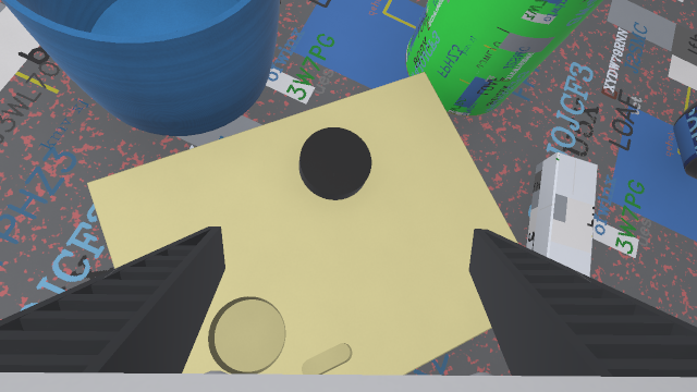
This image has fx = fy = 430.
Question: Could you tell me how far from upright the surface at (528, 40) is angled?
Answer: 0 degrees.

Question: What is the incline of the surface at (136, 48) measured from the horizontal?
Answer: 89 degrees.

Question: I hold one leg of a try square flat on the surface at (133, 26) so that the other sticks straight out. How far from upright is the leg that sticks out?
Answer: 0 degrees.

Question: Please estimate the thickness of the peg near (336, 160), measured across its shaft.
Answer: 3.3cm.

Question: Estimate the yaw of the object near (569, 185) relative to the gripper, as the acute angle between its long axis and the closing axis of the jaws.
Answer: 76 degrees.

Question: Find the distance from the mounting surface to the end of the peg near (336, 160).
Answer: 0.8cm.

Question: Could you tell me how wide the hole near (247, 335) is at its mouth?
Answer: 3.1cm.

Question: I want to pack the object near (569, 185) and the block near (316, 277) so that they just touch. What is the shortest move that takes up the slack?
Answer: 0.9cm.

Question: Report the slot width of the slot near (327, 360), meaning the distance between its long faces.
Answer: 0.8cm.

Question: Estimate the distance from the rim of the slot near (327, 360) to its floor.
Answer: 0.6cm.

